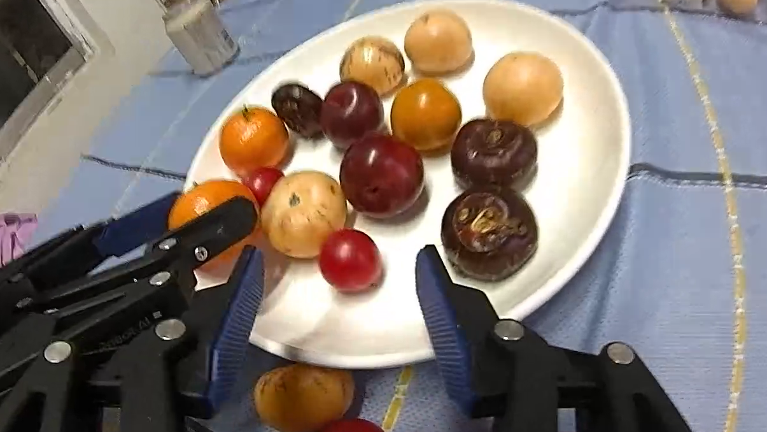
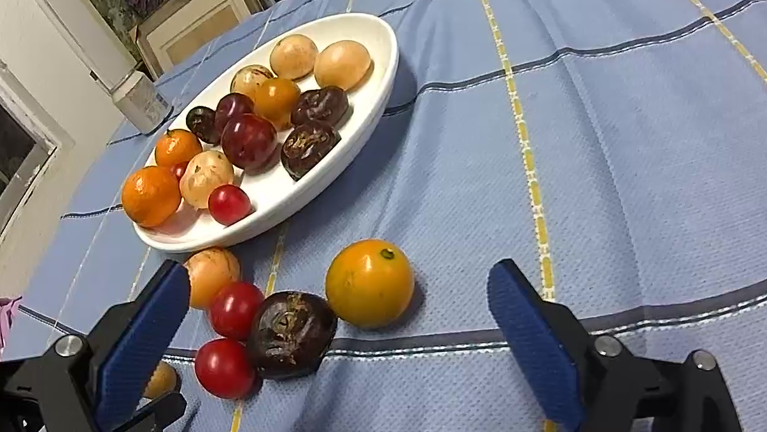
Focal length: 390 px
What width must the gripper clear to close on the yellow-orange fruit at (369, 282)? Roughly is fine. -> Approx. 4 cm.
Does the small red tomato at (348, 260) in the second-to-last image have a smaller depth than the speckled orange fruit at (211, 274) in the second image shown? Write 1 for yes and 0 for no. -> 1
